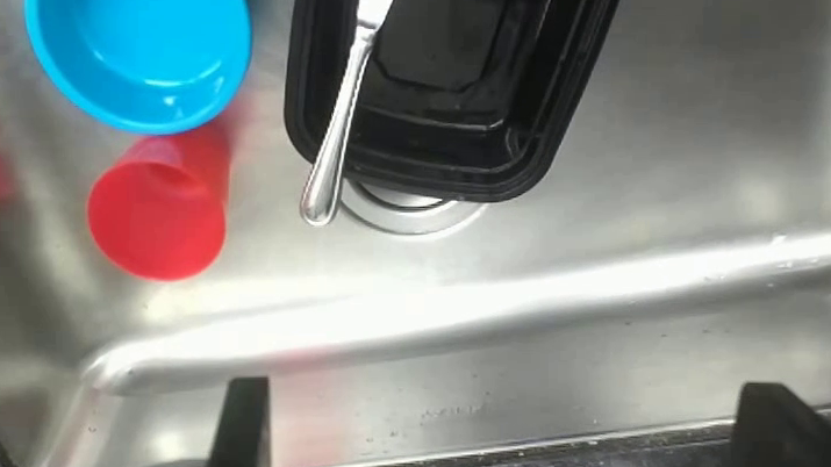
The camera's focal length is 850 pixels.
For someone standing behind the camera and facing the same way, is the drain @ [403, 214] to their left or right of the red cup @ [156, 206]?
Right

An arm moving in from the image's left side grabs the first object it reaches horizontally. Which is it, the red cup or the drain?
The red cup

